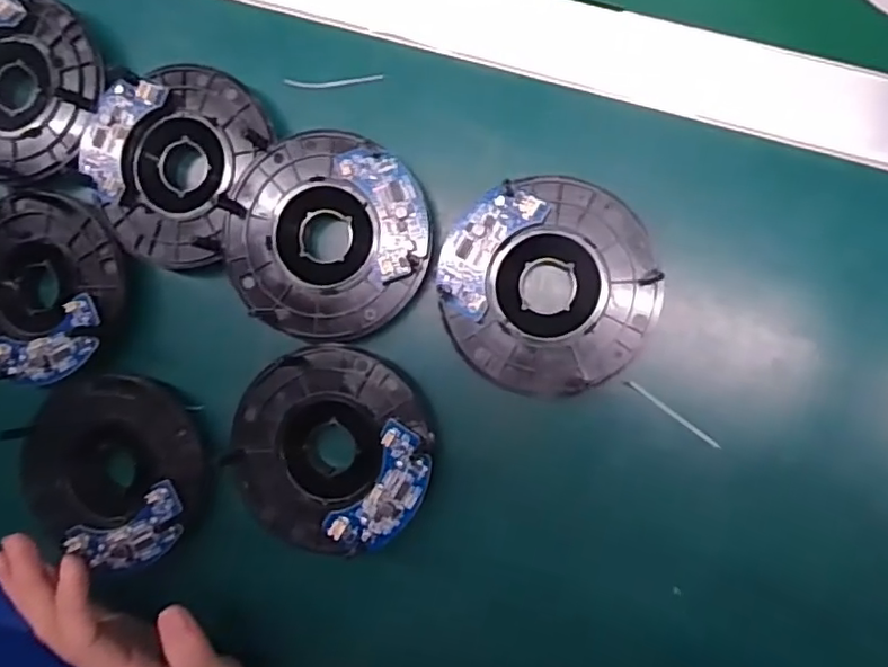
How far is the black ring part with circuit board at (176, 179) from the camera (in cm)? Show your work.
Edge pixels: (215, 69), (133, 255)
True size ≈ 10.6 cm
Apparent size = √((215 − 133)² + (255 − 69)²) = 203 px
Focal length ≈ 660 px
Depth = focal length × true size / apparent size = 660 × 10.6 / 203 = 34.5 cm
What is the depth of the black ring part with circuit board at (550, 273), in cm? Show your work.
Edge pixels: (435, 286), (664, 286)
True size ≈ 11.0 cm
Apparent size = 664 − 435 = 229 px
Depth = focal length × true size / apparent size = 660 × 11.0 / 229 = 31.7 cm
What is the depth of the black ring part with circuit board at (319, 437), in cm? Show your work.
Edge pixels: (226, 457), (432, 457)
True size ≈ 10.5 cm
Apparent size = 432 − 226 = 206 px
Depth = focal length × true size / apparent size = 660 × 10.5 / 206 = 33.6 cm
